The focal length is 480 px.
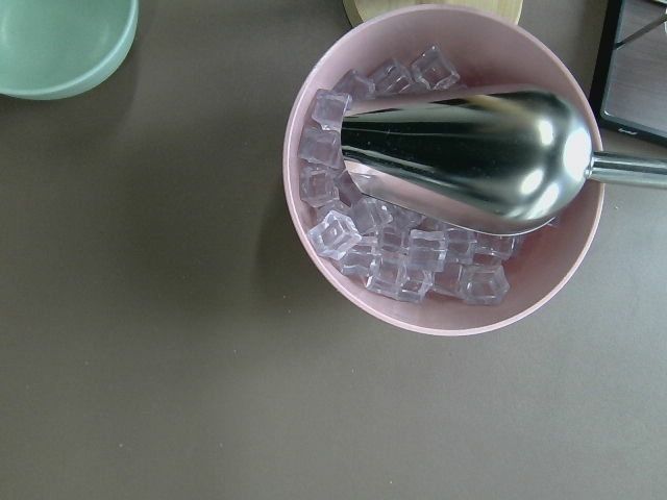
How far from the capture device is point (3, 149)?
0.344m

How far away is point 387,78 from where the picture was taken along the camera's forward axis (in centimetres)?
32.6

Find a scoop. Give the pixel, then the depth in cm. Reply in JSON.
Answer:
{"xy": [469, 156], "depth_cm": 27.8}

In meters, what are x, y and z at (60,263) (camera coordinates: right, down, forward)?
(-0.197, 0.010, 0.346)

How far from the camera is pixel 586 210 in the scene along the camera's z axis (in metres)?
0.307

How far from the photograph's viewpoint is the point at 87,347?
346 mm

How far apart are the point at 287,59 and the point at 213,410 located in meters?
0.273

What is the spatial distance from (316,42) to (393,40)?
0.299ft

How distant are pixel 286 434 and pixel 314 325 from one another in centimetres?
8.4

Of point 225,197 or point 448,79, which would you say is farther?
point 225,197

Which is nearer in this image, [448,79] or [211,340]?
[448,79]

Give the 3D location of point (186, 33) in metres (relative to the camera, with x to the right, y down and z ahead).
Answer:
(-0.113, -0.163, 0.365)

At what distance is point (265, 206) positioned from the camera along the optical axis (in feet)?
1.205

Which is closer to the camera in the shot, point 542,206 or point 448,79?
point 542,206

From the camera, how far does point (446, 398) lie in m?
0.380

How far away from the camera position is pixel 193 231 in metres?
0.359

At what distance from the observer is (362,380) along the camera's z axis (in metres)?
0.372

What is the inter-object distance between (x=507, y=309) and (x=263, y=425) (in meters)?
0.196
